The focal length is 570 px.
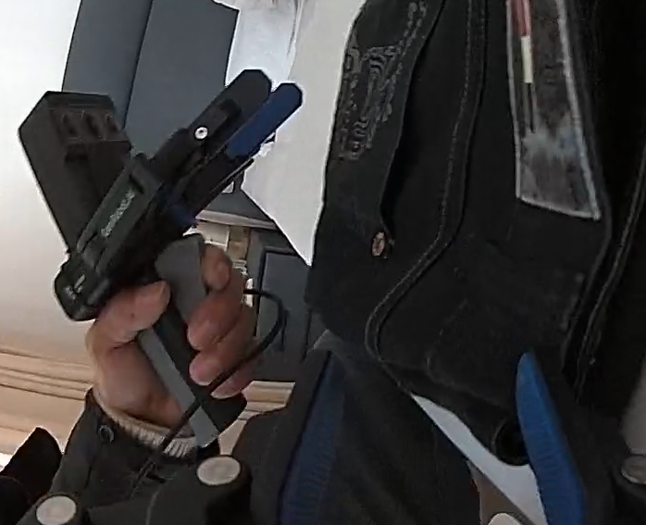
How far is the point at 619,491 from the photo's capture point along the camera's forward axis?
74mm

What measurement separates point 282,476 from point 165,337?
0.232 m

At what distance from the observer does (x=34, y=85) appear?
5.849ft

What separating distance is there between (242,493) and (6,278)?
6.905 ft

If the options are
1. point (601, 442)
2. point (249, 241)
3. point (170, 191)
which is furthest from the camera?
point (249, 241)

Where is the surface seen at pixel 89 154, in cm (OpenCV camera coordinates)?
(-13.7, -5.9, 30.8)

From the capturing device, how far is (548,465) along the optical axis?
9.2 centimetres

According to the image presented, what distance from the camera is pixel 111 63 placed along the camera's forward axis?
174.6cm

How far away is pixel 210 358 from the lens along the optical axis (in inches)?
11.91

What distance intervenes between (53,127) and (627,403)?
0.976 ft

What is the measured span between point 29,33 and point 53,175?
1.886 meters

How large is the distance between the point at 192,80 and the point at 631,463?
6.061ft

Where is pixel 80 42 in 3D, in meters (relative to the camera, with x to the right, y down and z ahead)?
(-0.849, -0.713, 1.726)

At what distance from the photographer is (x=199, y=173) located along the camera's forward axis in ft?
0.883

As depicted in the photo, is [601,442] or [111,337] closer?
[601,442]

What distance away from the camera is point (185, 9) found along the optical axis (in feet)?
5.688

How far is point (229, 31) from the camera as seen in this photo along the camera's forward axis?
1737 millimetres

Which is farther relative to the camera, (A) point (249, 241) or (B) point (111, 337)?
(A) point (249, 241)

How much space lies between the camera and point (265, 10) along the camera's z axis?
4.002 ft

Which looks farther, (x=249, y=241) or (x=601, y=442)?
(x=249, y=241)

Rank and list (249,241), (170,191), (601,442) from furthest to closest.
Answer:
(249,241) → (170,191) → (601,442)

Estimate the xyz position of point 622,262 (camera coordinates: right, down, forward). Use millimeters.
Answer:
(68, 1, 119)

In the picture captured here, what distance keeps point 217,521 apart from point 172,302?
0.784 feet
